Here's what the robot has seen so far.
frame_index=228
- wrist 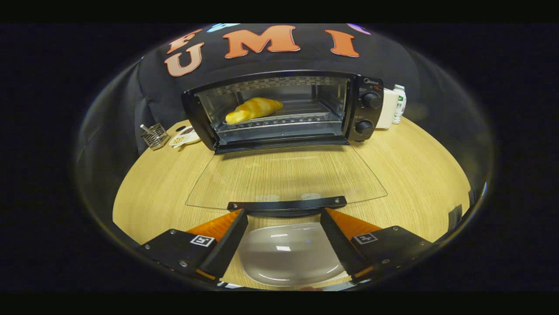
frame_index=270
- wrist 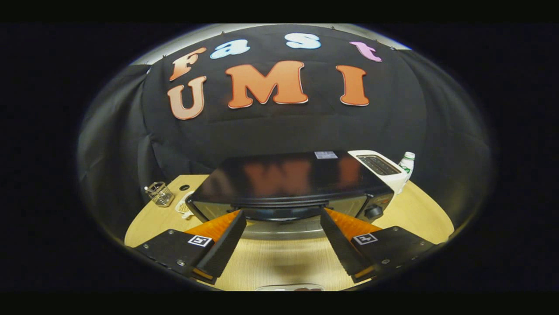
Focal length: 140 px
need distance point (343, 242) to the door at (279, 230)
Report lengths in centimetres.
approx 23.8 centimetres

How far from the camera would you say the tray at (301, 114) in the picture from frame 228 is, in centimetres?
Maybe 27.7 centimetres.

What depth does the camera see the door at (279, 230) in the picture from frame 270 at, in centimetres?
Roughly 28.8 centimetres from the viewpoint.

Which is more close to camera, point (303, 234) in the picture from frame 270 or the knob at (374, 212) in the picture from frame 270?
The knob at (374, 212) in the picture from frame 270 is the nearer one.

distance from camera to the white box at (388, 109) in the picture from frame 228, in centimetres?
Maybe 29.2 centimetres.

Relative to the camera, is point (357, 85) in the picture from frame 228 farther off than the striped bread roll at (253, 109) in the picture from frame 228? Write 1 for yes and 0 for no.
0

